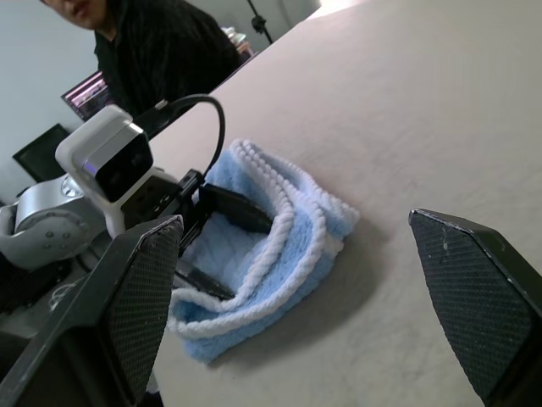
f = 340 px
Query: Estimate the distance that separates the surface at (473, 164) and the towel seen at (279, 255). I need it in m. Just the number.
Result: 0.123
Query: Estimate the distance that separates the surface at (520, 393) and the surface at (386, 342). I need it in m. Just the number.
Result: 0.087
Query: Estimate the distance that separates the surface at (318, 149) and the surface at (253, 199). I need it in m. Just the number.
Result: 0.090
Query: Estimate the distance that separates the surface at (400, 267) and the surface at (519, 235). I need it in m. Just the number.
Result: 0.053
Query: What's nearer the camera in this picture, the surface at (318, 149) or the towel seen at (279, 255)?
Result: towel seen at (279, 255)
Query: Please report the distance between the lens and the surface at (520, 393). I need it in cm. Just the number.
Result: 6.2
